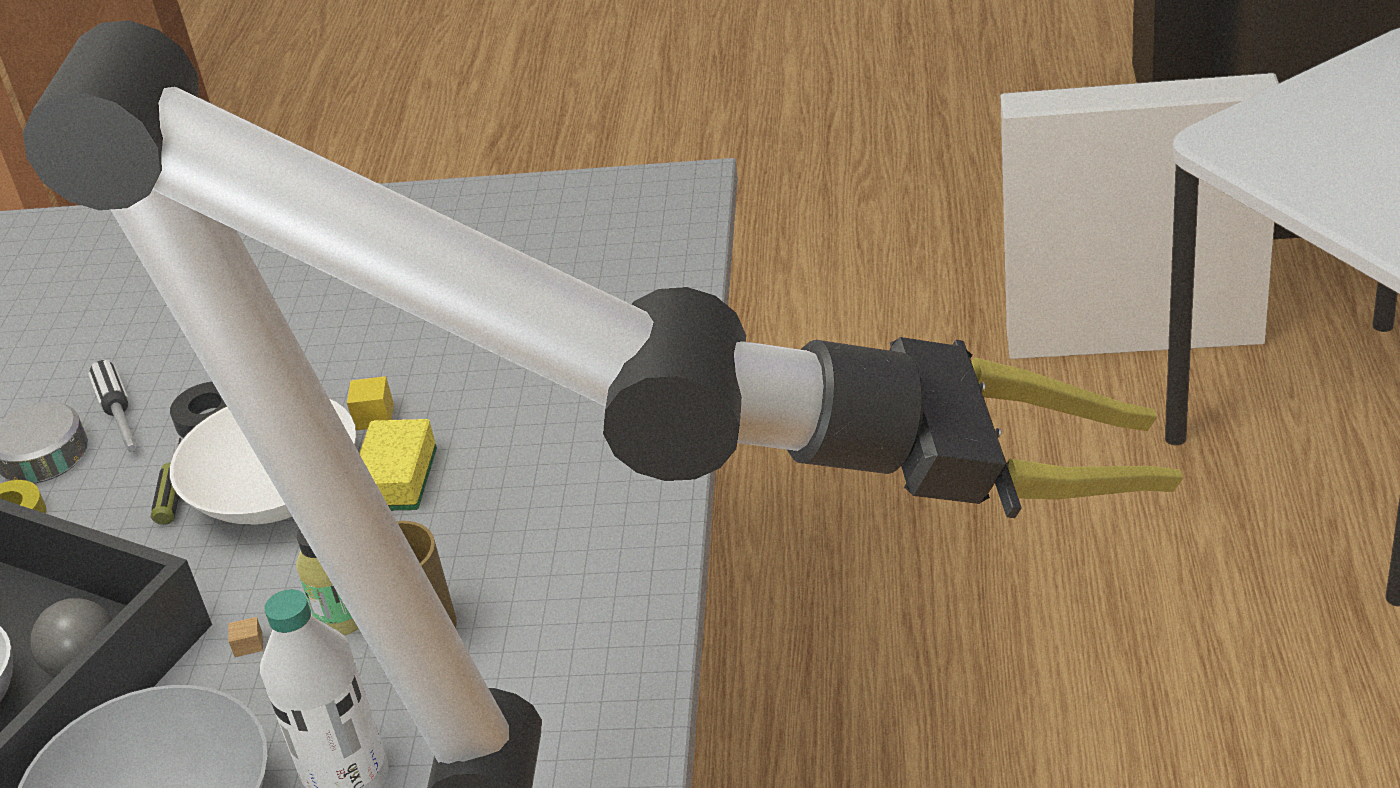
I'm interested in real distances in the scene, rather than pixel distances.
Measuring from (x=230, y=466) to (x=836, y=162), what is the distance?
1.64m

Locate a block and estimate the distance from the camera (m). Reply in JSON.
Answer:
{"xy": [369, 401], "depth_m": 1.769}

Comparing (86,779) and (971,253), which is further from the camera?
(971,253)

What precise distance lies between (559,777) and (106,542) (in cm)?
44.6

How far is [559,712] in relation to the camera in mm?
1484

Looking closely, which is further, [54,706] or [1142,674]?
[1142,674]

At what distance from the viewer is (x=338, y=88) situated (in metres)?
3.60

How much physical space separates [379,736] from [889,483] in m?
1.22

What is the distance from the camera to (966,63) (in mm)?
3391

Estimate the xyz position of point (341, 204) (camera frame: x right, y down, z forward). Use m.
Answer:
(-0.178, -0.094, 0.957)

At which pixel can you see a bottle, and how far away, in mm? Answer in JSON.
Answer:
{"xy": [319, 699], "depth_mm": 1365}

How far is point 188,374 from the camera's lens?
1892 mm

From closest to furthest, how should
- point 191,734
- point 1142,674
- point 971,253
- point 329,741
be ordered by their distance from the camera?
point 329,741
point 191,734
point 1142,674
point 971,253

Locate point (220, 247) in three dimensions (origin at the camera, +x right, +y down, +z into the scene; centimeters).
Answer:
(-25.3, -7.7, 101.6)

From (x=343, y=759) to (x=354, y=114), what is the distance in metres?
2.27

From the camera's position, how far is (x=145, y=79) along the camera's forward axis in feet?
3.15

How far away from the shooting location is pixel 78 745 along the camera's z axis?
1460mm

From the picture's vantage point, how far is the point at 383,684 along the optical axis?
1.53 meters

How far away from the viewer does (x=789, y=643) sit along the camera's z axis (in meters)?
2.35
